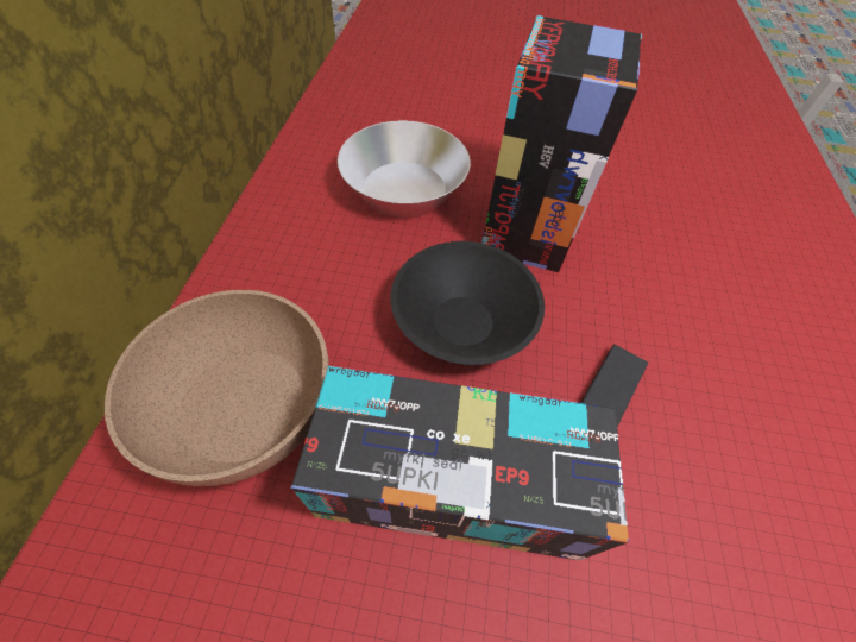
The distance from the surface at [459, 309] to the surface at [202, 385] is 17.8 centimeters.
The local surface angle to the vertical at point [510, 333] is 45 degrees.
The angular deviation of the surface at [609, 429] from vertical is 89 degrees.
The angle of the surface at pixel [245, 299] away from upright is 6 degrees.
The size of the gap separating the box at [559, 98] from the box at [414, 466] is 14.3 centimeters.
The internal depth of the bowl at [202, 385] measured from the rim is 3.9 centimeters.
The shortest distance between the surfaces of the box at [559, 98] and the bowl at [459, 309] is 1.9 centimeters.
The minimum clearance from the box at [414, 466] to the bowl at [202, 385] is 0.4 centimeters.
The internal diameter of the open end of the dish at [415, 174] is 10.9 centimeters.
